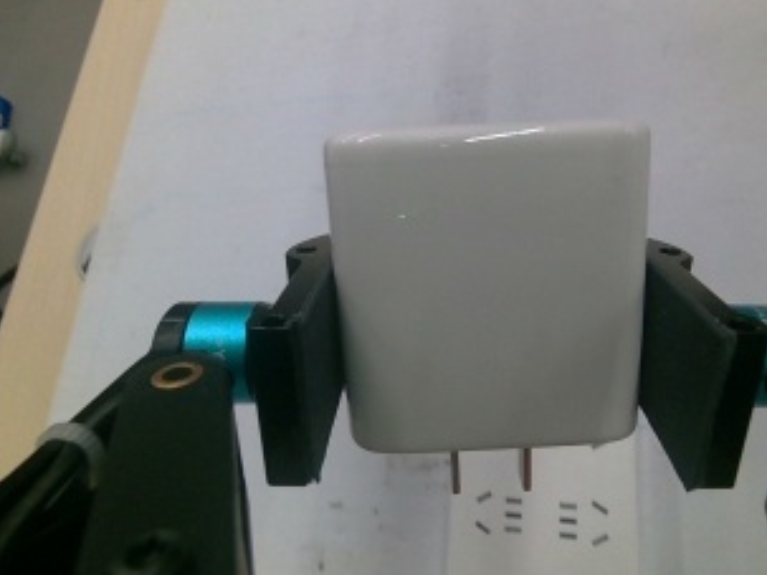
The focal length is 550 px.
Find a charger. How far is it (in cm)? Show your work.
Pixel: (484, 282)
Edges: (486, 128), (501, 446)
Apparent span = √((501 − 486)² + (446 − 128)²) = 318 px
Actual span ≈ 5.3 cm
Depth = focal length × actual span / apparent span = 550 × 5.3 / 318 = 9.2 cm
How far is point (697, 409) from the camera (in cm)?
7.7
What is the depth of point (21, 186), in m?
1.444
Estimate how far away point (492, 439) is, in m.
0.094
